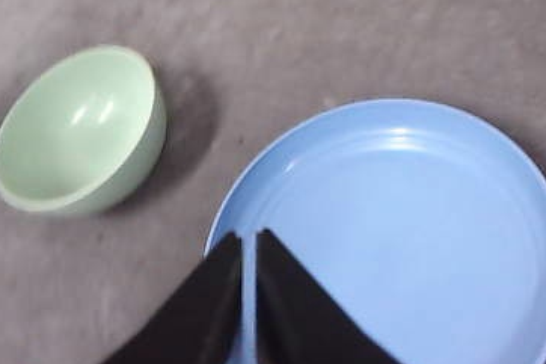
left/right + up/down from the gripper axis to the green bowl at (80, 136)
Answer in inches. Left: 5.3 in, then down: 6.4 in.
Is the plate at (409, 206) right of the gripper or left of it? Right.
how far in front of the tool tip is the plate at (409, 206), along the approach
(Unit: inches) 9.4 in.
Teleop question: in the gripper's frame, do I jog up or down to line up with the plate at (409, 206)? Down.
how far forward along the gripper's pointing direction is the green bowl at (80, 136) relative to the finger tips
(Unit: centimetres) 39.5 cm.
